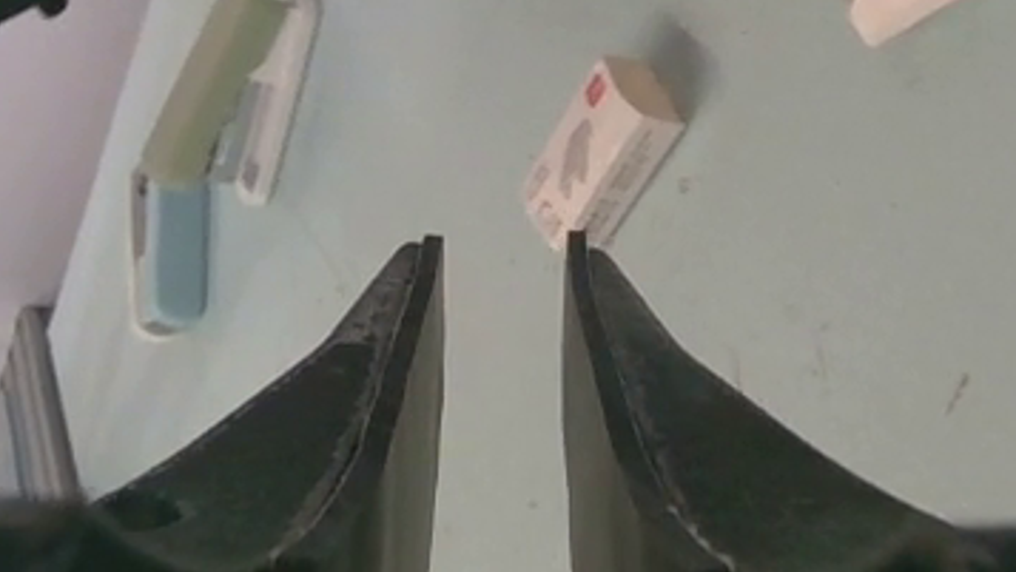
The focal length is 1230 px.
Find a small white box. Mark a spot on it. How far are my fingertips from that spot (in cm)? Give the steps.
Where the fingertips would meet: pixel (501, 262), depth ≈ 14.9 cm
Small white box: pixel (616, 135), depth ≈ 34.9 cm
Forward = object depth - fingertip depth = 34.9 - 14.9 = 20.0 cm
Right of the fingertips ≈ 3.0 cm
Down from the fingertips ≈ -1.3 cm
Total distance = √(forward² + right² + down²) = √(20.0² + 3.0² + (-1.3)²) = 20.3 cm
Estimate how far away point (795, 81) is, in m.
0.320
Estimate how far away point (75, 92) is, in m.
0.903
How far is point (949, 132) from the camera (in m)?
0.279
